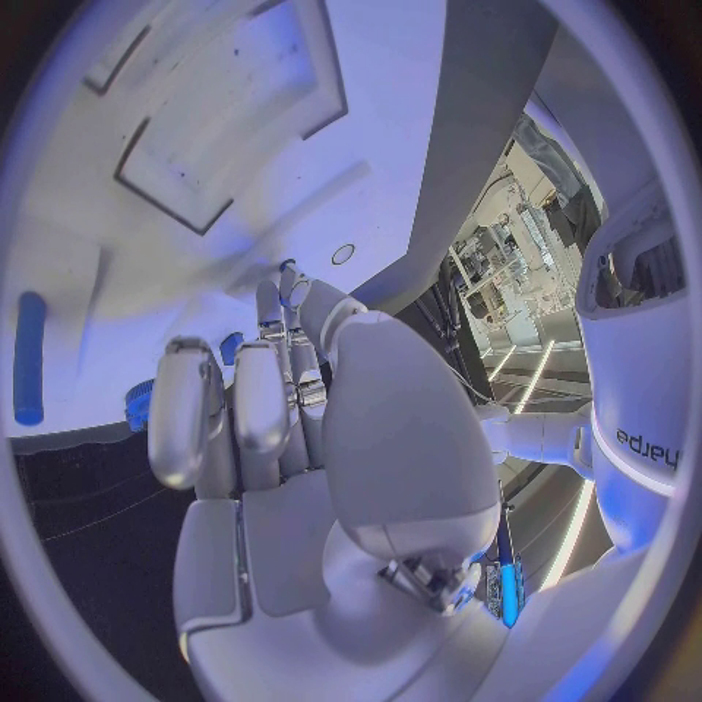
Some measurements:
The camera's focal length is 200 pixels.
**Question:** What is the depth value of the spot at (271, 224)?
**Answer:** about 9.7 cm

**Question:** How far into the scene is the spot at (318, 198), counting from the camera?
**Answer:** about 9.9 cm

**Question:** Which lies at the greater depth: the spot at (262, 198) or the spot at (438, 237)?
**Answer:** the spot at (438, 237)

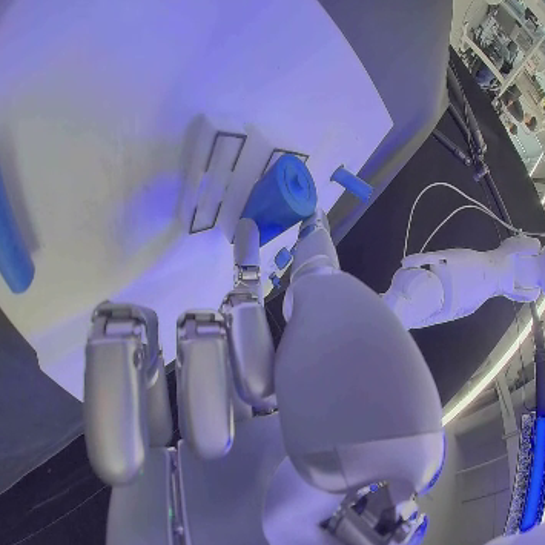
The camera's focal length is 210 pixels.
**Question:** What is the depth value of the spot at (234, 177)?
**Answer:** about 11.2 cm

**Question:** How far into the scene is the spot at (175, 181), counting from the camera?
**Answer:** about 10.0 cm

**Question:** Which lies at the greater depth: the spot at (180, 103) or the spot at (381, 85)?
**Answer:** the spot at (381, 85)

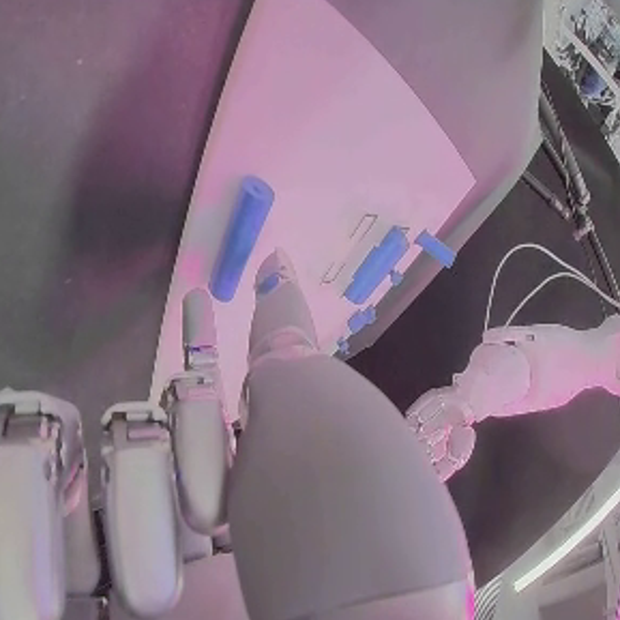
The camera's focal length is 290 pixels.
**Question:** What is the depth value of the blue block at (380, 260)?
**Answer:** about 22.7 cm

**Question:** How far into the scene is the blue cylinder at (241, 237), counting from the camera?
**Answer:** about 11.7 cm

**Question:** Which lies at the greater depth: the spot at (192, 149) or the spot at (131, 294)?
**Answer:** the spot at (131, 294)

